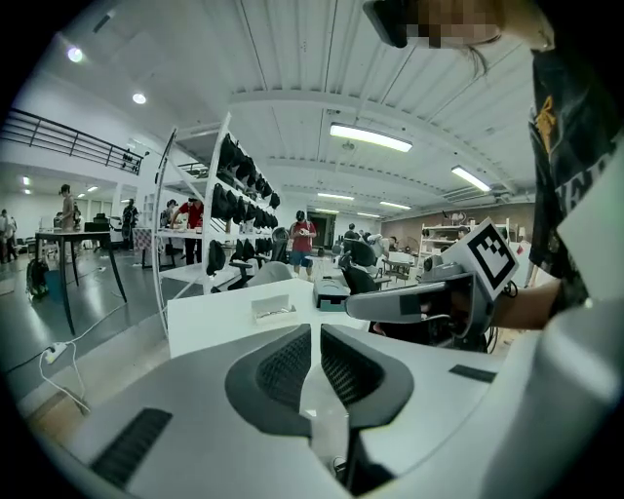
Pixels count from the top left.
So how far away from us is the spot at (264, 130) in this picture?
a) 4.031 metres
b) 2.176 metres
b
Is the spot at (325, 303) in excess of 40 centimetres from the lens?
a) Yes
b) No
a
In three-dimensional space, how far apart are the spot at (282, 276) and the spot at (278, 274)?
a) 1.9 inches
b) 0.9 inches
a
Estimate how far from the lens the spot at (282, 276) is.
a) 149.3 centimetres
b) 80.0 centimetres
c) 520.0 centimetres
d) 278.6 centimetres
a
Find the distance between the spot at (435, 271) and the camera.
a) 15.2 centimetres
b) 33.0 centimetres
a
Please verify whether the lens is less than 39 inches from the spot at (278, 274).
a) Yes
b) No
b
